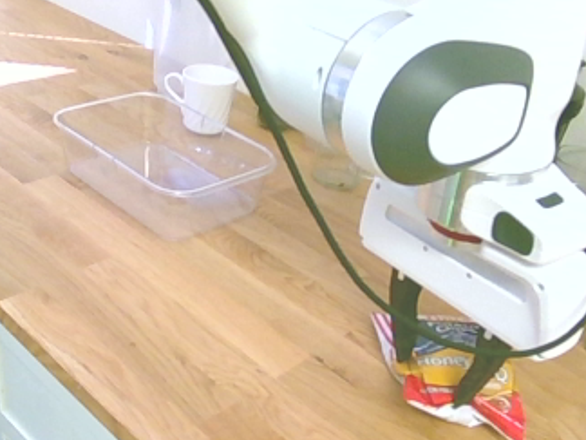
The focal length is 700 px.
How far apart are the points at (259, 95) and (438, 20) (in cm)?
13.6
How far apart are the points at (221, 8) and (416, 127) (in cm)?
14.1
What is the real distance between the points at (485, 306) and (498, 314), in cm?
1.1
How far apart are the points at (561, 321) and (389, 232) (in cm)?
16.1
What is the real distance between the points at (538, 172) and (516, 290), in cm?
8.2
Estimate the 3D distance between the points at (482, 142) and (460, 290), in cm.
15.8
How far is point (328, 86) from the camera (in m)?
0.414
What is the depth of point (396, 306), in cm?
61.5
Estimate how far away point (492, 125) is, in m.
0.398
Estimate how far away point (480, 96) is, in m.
0.383
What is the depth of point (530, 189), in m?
0.464
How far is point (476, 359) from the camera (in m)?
0.550
